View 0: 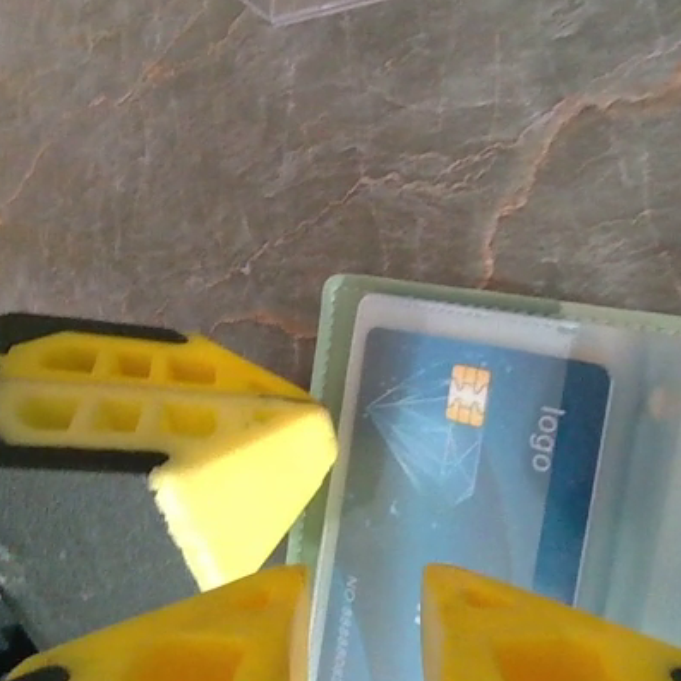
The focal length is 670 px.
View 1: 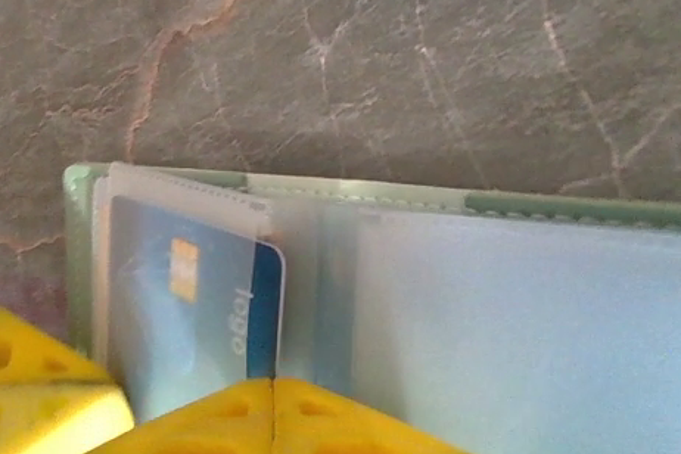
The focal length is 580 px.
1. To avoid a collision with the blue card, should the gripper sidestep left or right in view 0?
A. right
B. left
B
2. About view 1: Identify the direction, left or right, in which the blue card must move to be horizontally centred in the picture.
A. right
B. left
A
